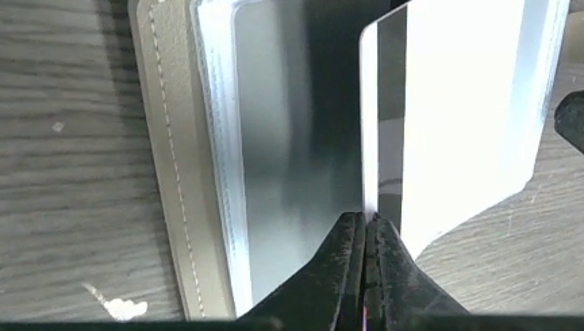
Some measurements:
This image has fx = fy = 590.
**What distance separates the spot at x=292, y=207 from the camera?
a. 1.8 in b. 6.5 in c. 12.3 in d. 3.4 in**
b. 6.5 in

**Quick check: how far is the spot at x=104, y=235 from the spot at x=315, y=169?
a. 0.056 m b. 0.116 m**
a. 0.056 m

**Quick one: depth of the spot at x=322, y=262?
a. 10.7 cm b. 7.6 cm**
a. 10.7 cm

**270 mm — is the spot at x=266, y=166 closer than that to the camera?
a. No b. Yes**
b. Yes

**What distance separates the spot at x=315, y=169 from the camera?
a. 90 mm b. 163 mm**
b. 163 mm

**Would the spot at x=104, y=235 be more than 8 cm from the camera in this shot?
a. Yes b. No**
a. Yes

